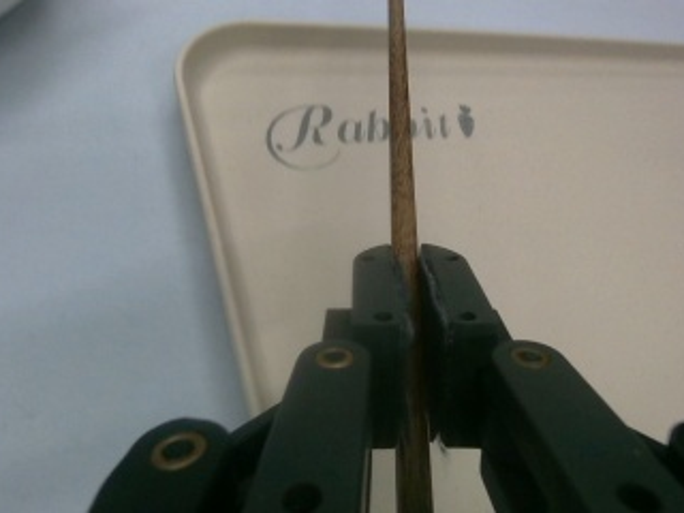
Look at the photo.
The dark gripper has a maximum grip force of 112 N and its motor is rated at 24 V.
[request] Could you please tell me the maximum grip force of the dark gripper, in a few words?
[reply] 112 N
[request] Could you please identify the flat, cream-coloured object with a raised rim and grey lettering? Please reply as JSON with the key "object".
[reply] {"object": "tray"}
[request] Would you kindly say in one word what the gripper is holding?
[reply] Stick
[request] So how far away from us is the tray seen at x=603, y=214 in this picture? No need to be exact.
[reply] Maybe 213 mm.
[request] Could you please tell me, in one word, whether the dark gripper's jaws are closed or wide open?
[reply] Closed
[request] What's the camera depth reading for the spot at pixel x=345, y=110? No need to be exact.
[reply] The camera is 197 mm from the spot at pixel x=345, y=110.
